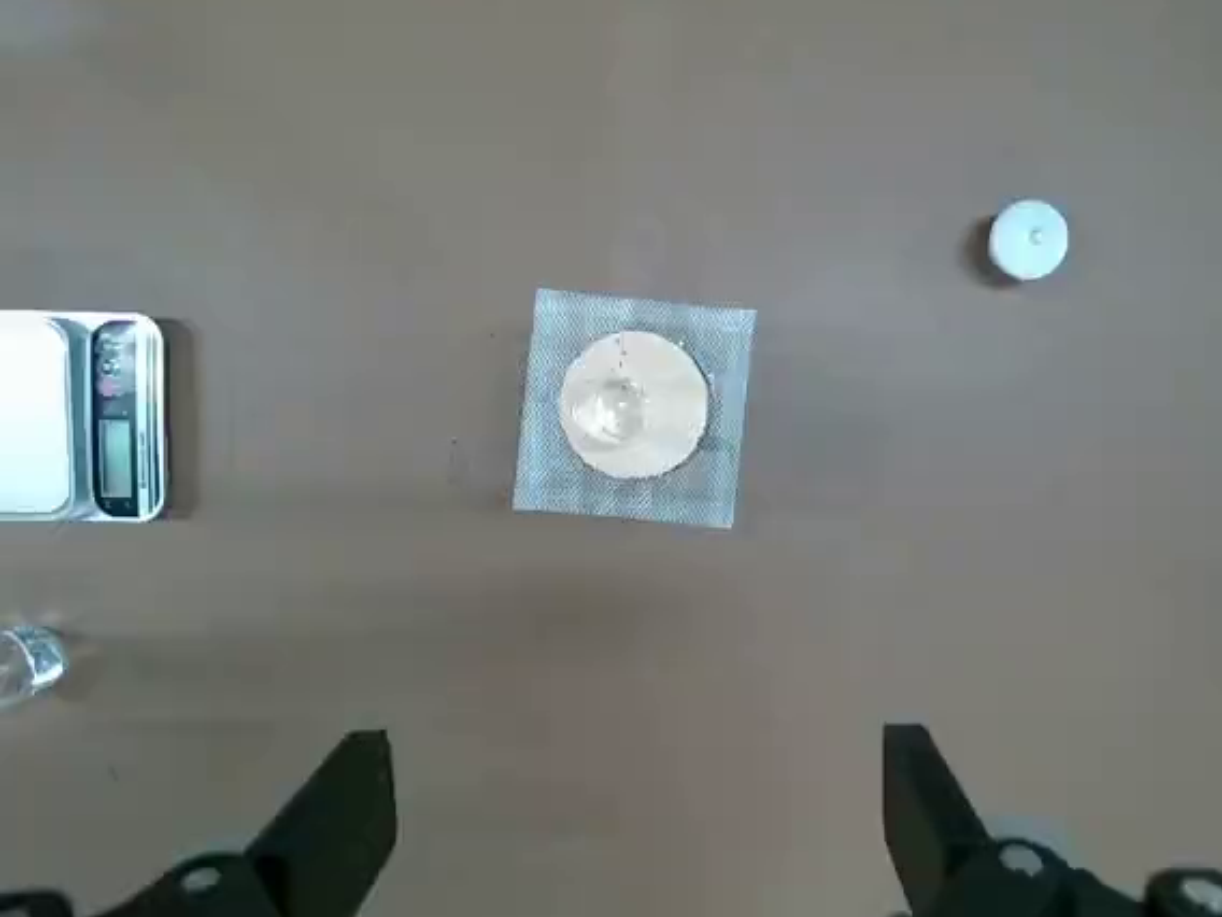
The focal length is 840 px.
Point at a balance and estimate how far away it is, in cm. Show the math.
Location: (82, 425)
Endpoints: (83, 313), (83, 519)
Apparent span = 519 - 313 = 206 px
Physical span ~ 14.6 cm
Distance from the camera = focal length * physical span / apparent span = 840 * 14.6 / 206 = 59.5 cm
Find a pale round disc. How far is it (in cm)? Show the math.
Location: (633, 394)
Endpoints: (560, 404), (706, 404)
Apparent span = 706 - 560 = 146 px
Physical span ~ 8.2 cm
Distance from the camera = focal length * physical span / apparent span = 840 * 8.2 / 146 = 47.2 cm
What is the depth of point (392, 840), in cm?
14.1
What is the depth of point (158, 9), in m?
0.589
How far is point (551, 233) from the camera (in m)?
0.590
